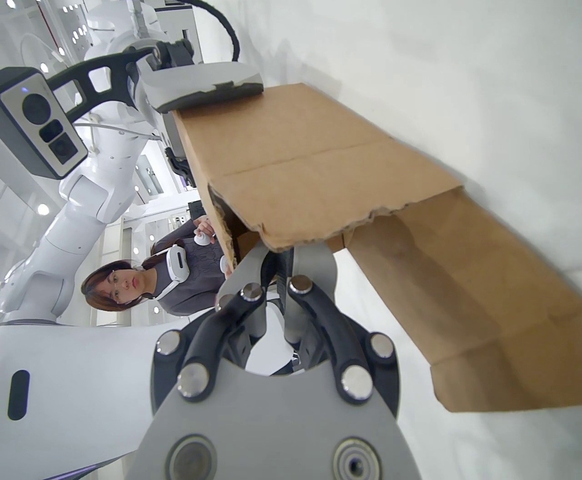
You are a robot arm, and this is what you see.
If you stretched a string from pixel (428, 171) straight to pixel (89, 435), how long would it be in inches? Number only. 20.6
Pixel (89, 435) or pixel (428, 171), farther from camera? pixel (89, 435)
Pixel (385, 182) and pixel (240, 85): distance in inches? Number only. 3.5
What's the depth of pixel (385, 182) in this frame in inches? Number only. 2.8
From where this photo was taken, how far away is pixel (240, 85) in inches? Number only. 4.3
How far back from the lens is pixel (438, 316) in inches? Number only. 3.5
Pixel (438, 316) and pixel (82, 251): distance in inches? Number only. 24.5
